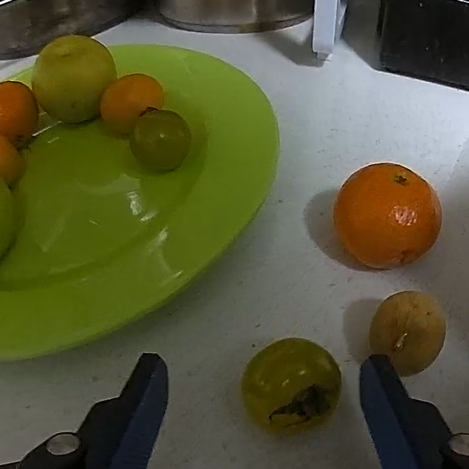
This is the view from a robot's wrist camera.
Question: What's the range from the camera to the green plate @ <112, 237>?
[A] 17.1 cm [B] 11.6 cm [C] 25.2 cm [D] 7.8 cm
Answer: [A] 17.1 cm

Question: The green tomato @ <293, 382> — how wide is it in reality?
[A] 6.3 cm [B] 2.9 cm [C] 13.8 cm
Answer: [B] 2.9 cm

Question: Does the black knife block @ <443, 5> or the green tomato @ <293, 382> sit farther from the camera?
[A] the black knife block [B] the green tomato
Answer: [A] the black knife block

